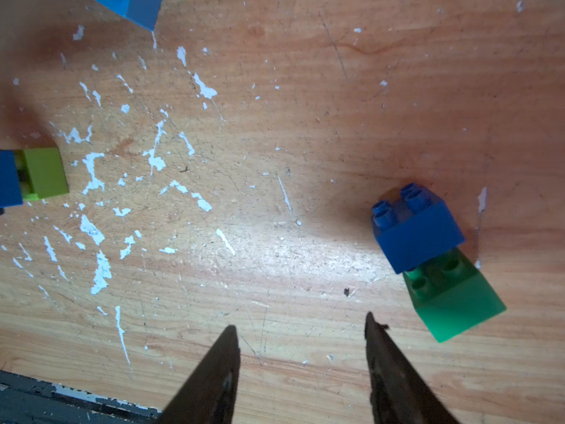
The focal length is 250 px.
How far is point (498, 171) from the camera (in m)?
0.126
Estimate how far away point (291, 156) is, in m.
0.145
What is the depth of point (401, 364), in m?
0.072
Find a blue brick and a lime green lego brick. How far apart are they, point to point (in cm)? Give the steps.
Blue brick: pixel (415, 228), depth ≈ 10.7 cm
Lime green lego brick: pixel (455, 299), depth ≈ 11.0 cm
Gap in the image plane ≈ 3.5 cm
Depth gap = 11.0 - 10.7 = 0.3 cm
Straight-line distance = √(gap in the image plane² + depth gap²) = √(3.5² + 0.3²) = 3.5 cm
